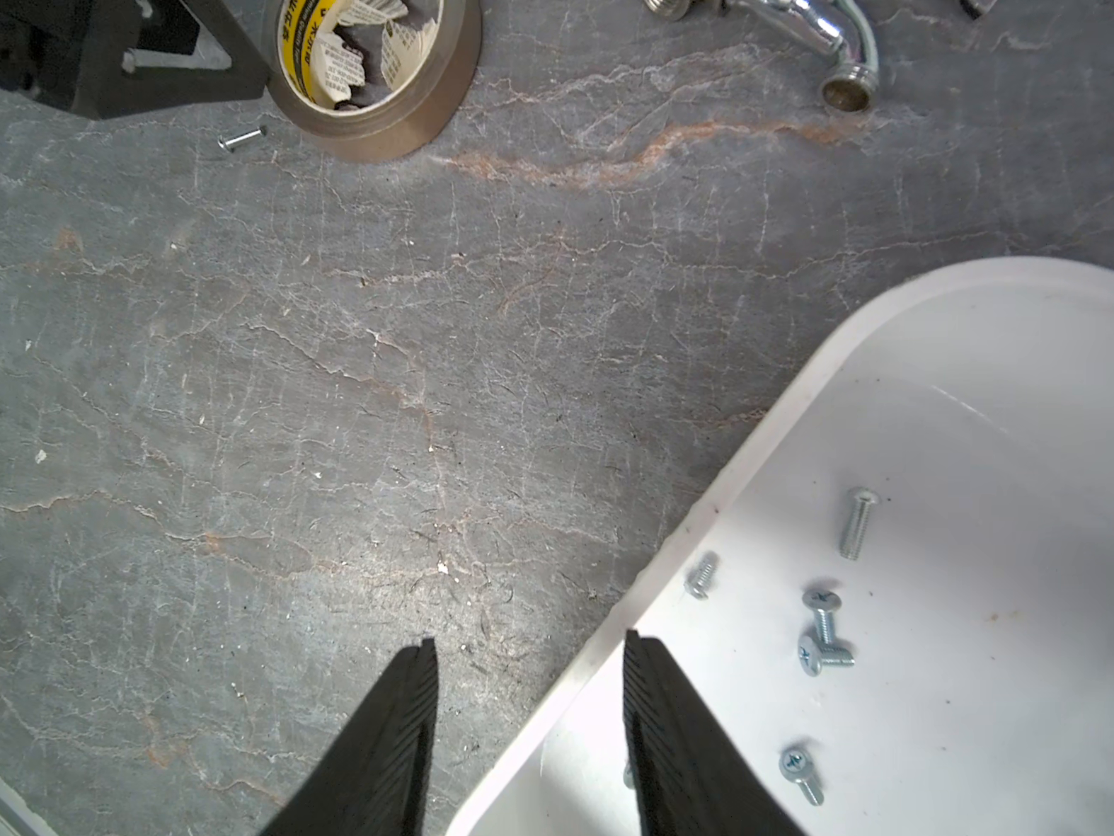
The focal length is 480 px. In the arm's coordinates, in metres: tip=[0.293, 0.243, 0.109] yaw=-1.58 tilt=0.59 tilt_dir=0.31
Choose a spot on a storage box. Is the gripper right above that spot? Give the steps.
Storage box: at (779, 411)
Going straight down, the gripper lands at: (583, 570)
Offset right in the picture ≈ 0.057 m
Offset up in the picture ≈ 0.054 m
Picture right, in the arm's axes = (cos(yaw), sin(yaw)) = (cos(-1.58), sin(-1.58)) = (-0.009, -1.000)
Picture up, in the arm's axes = (-sin(yaw), cos(yaw)) = (1.000, -0.009)
Move = offset right · picture right + offset up · picture up = 0.057 · (-0.009, -1.000) + 0.054 · (1.000, -0.009) = (0.053, -0.057) m
Target = tip + move = (0.293, 0.243) + (0.053, -0.057) = (0.346, 0.186) m
Distance to move = √(0.053² + (-0.057)²) = 0.078 m
Lined up (within 0.02 m)? 0.078 ≥ 0.02, so no
